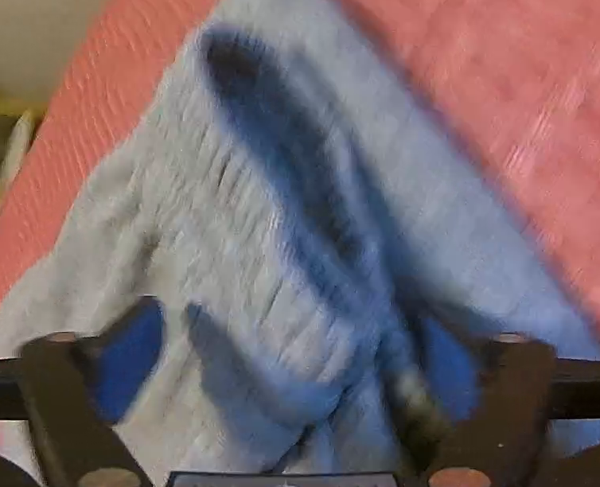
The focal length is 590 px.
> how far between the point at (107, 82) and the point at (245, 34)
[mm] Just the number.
292
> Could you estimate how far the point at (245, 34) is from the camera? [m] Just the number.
0.251
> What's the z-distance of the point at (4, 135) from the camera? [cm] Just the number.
208.8
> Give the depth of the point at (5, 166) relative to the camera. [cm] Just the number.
201.2
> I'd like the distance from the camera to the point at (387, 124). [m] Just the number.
0.203
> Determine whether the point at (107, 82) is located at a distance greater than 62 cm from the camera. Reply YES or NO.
NO.
